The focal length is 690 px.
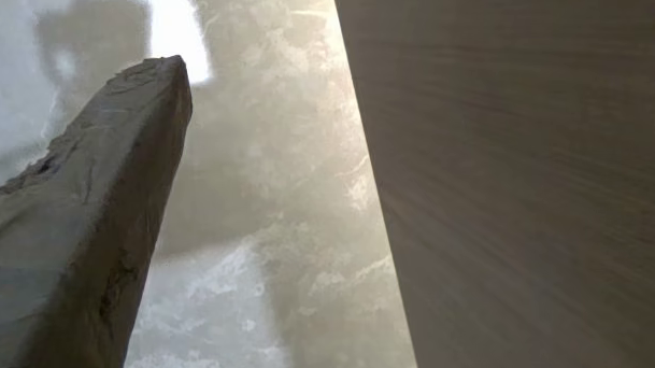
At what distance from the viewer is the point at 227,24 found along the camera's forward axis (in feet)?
1.83

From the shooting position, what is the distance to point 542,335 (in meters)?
0.21

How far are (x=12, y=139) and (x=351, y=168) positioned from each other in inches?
10.50

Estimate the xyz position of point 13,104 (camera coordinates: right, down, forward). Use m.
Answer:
(-0.235, -0.061, 0.536)

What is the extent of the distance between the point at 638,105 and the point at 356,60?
19.5cm

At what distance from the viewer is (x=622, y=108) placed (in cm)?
14.0

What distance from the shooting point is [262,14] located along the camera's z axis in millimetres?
564

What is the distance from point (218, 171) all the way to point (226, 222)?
0.142ft

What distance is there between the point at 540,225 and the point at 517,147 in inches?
0.91

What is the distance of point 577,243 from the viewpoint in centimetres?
17.6

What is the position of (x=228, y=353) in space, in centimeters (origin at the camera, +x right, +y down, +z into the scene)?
(-8.2, 14.3, 60.8)

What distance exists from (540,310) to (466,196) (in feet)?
0.16

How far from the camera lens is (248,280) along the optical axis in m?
0.60

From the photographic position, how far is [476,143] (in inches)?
8.49

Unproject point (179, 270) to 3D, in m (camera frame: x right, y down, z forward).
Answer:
(-0.120, 0.070, 0.586)

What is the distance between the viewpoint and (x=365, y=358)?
2.101 feet

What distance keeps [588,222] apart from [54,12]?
0.47 m

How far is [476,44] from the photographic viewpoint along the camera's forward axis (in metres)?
0.20
